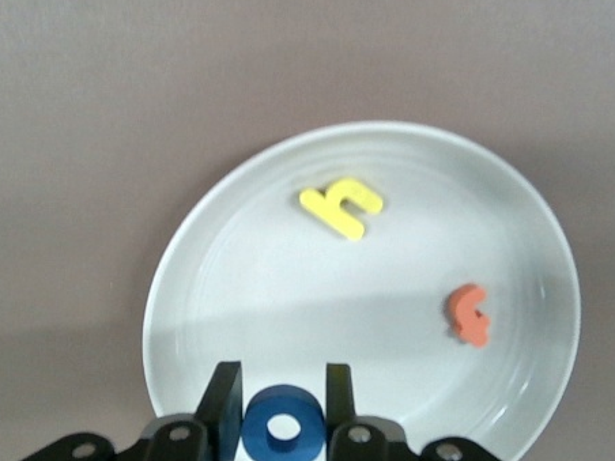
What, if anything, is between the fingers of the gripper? A blue ring-shaped piece is between the fingers of the gripper.
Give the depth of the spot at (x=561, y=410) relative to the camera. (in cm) 28 centimeters
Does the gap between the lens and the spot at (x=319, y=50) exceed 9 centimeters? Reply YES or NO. YES
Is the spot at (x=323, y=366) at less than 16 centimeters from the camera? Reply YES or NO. NO
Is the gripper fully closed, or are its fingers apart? Its fingers are apart.
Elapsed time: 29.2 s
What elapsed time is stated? 29.2 s
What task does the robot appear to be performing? Picking or placing small toy-like pieces
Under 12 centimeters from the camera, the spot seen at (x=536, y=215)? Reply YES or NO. NO
